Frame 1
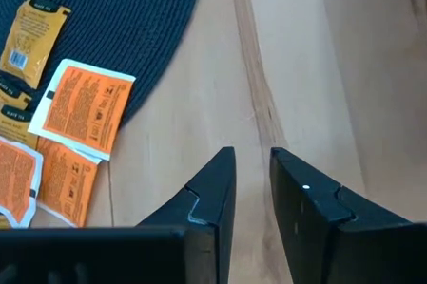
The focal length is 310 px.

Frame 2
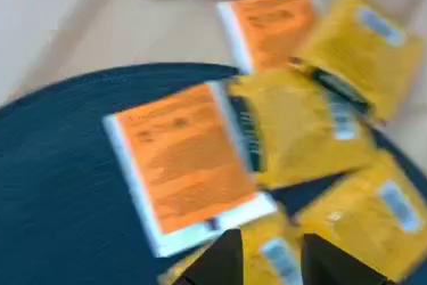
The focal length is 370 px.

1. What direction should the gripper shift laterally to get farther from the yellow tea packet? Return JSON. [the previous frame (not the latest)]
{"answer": "right"}
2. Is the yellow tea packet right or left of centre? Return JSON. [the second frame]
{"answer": "right"}
